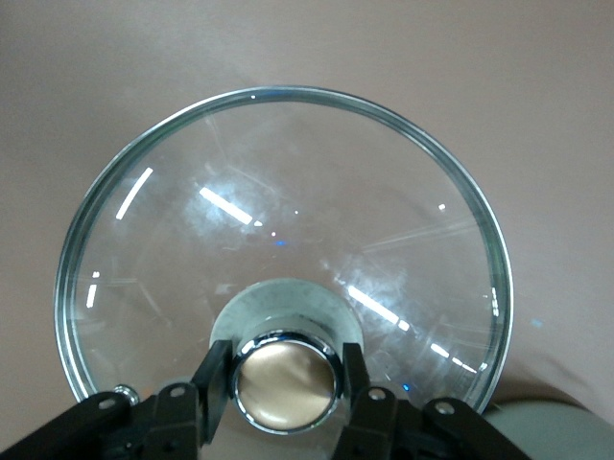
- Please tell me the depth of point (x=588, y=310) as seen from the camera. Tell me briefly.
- 15.3 in from the camera.
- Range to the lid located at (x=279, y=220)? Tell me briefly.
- Roughly 13.3 in.
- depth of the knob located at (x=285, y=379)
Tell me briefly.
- It's roughly 5.6 in from the lens.
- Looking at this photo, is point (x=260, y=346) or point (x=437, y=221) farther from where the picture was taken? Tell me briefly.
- Point (x=437, y=221), I'd say.
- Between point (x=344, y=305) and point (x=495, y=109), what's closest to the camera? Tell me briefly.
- Point (x=344, y=305) is nearer.
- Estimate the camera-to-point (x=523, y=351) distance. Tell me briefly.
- 15.6 in, roughly.
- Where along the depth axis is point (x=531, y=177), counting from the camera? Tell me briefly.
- About 14.3 in from the camera.
